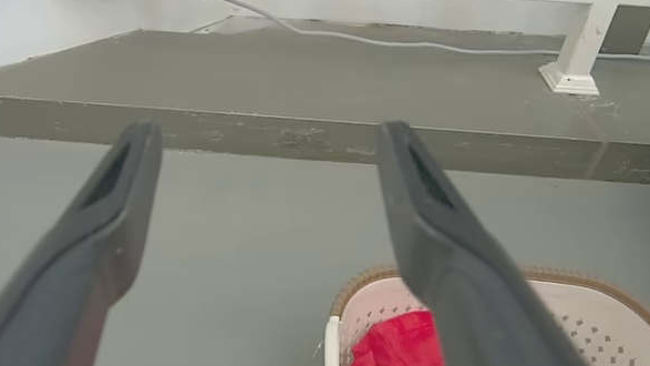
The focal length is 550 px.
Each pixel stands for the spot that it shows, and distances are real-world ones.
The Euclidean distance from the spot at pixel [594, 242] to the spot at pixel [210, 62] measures 0.616 metres.
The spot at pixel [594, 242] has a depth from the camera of 0.771 metres.
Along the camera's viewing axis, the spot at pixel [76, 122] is 0.789 metres out.
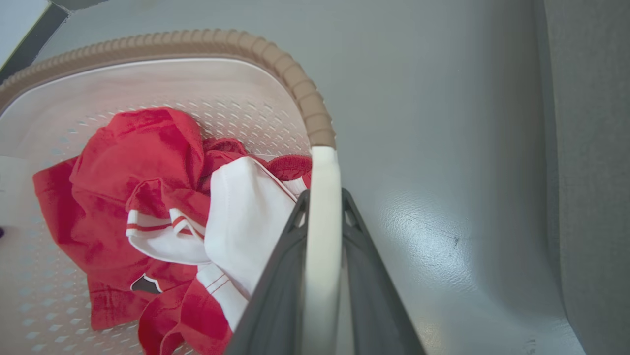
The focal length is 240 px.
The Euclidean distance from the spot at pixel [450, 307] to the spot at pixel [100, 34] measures 0.659 metres.
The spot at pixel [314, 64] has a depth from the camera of 0.279 metres.
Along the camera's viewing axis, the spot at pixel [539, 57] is 0.214 metres out.
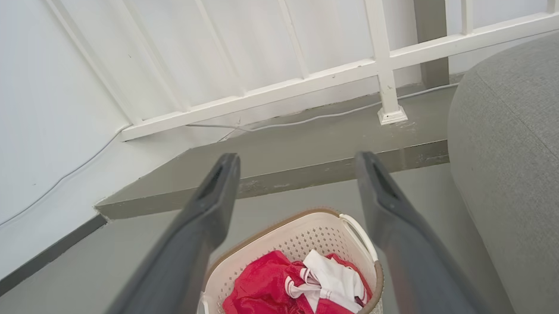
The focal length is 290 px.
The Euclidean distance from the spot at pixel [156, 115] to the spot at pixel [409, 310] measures 1.085 metres.
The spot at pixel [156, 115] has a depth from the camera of 1.032 metres.
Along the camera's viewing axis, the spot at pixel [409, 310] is 0.068 metres out.
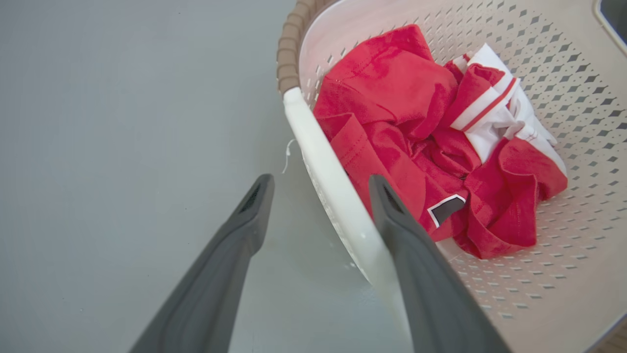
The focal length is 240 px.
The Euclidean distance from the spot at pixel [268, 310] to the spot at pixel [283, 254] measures 0.048 metres.
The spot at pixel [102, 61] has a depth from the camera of 0.249 metres.
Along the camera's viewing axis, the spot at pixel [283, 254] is 0.221 metres out.
